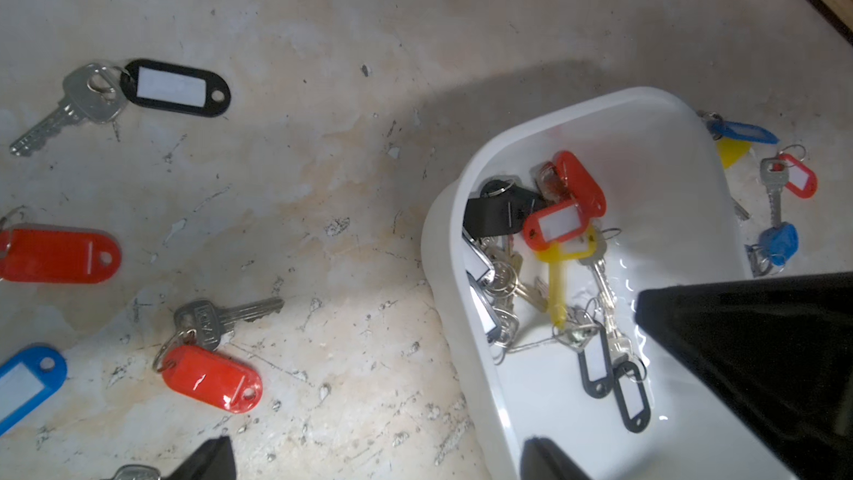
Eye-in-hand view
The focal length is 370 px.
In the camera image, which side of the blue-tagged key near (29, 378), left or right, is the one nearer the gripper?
right
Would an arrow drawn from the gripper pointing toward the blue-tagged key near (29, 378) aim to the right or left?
left
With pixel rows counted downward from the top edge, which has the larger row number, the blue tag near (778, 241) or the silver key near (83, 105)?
the blue tag
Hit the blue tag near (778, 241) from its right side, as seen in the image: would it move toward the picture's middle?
yes
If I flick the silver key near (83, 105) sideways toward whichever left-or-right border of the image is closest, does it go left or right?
left
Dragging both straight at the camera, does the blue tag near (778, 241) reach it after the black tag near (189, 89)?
yes
